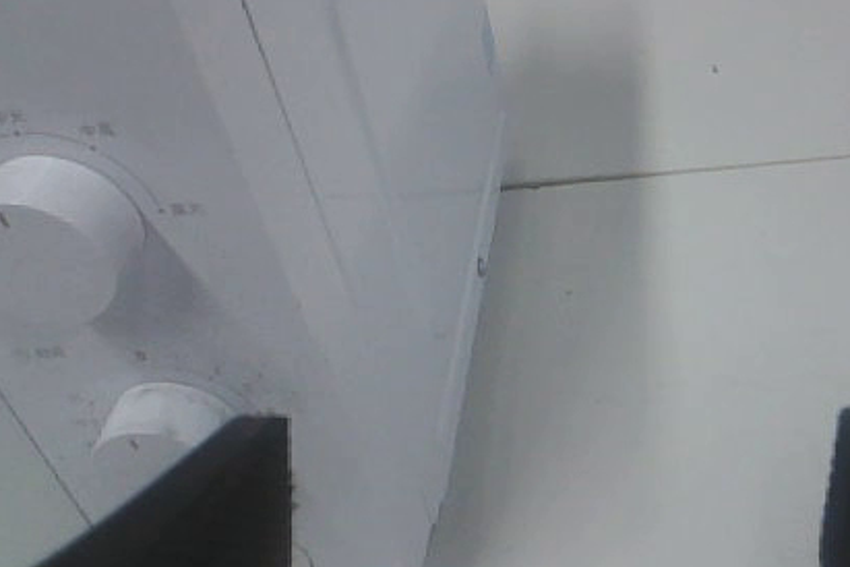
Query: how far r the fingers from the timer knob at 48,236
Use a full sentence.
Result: From the fingertips, the distance to the timer knob at 48,236 comes to 15.6 cm.
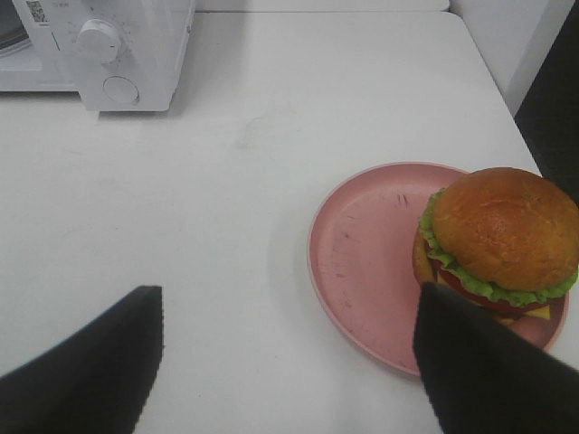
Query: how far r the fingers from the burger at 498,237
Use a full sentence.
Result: From the fingertips, the distance to the burger at 498,237 comes to 22.5 cm.
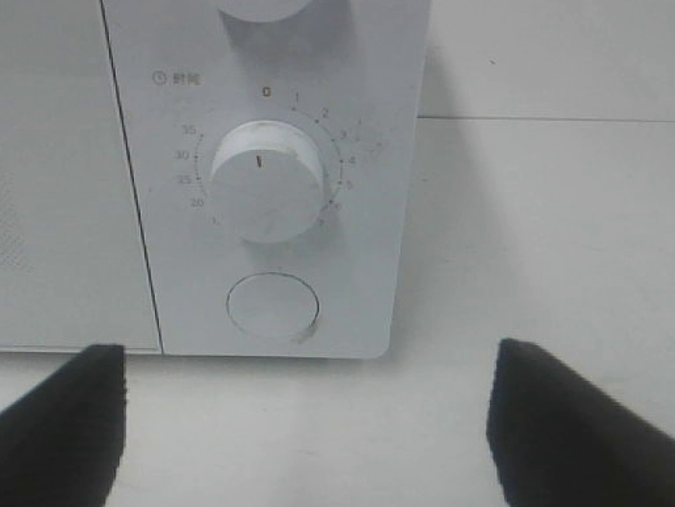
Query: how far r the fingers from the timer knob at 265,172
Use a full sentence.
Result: From the fingertips, the distance to the timer knob at 265,172 comes to 9.1 cm.
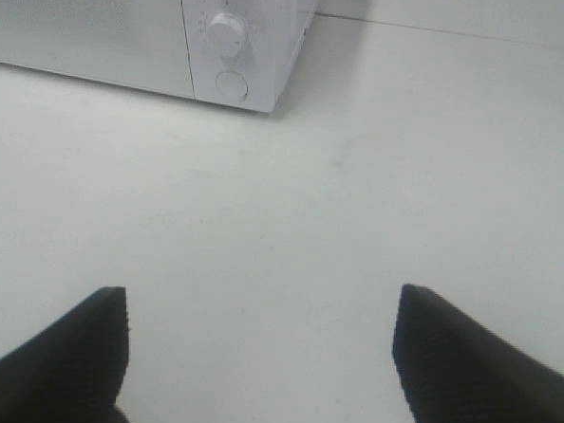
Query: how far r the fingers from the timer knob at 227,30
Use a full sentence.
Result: From the fingertips, the distance to the timer knob at 227,30 comes to 36.8 cm.
